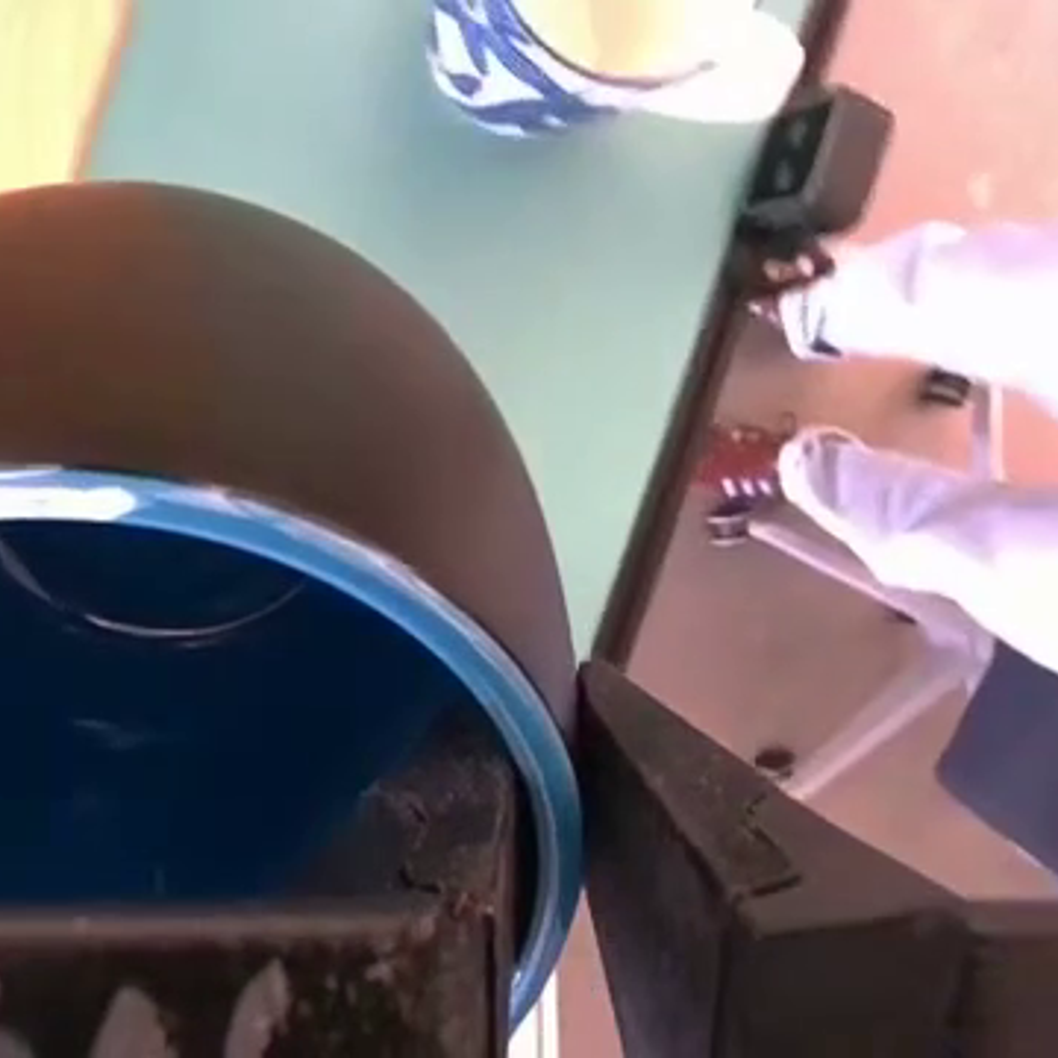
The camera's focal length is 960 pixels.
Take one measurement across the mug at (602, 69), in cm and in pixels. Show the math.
Actual size ≈ 12.3 cm
Opposite edges: (430, 69), (800, 69)
Apparent size = 800 - 430 = 370 px
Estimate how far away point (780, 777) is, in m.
1.431
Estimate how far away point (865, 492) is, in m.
1.096
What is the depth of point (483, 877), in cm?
6.1
